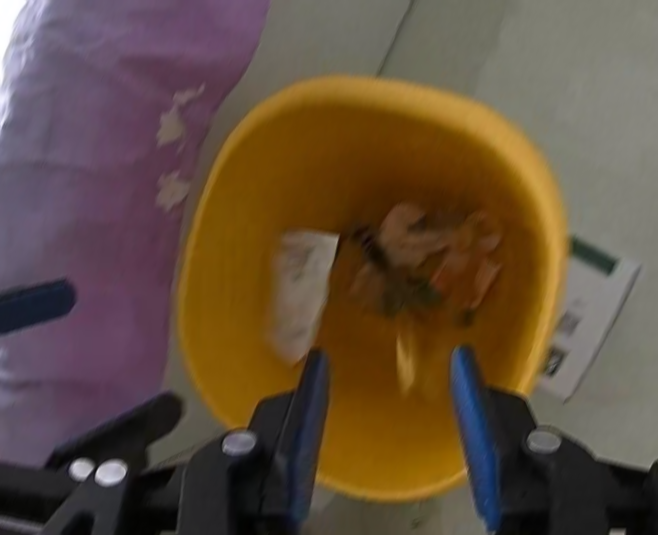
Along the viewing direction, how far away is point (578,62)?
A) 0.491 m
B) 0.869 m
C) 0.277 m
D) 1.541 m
A)
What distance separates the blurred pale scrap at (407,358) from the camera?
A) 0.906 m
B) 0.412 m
B)
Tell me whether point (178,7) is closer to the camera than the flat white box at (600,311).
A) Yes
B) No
A)
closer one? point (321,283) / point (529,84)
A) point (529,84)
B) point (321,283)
B)
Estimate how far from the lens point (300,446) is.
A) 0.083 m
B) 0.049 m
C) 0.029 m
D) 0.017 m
A)
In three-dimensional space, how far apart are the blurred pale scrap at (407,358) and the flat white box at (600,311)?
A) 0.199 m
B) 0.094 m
A)
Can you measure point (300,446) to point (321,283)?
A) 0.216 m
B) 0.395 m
A)
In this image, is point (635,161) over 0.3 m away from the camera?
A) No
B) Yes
B)
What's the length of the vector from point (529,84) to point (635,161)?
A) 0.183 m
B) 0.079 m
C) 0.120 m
A)
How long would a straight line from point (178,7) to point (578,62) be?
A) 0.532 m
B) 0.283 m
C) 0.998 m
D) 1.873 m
A)
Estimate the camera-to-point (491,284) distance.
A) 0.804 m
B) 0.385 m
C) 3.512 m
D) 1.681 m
B)
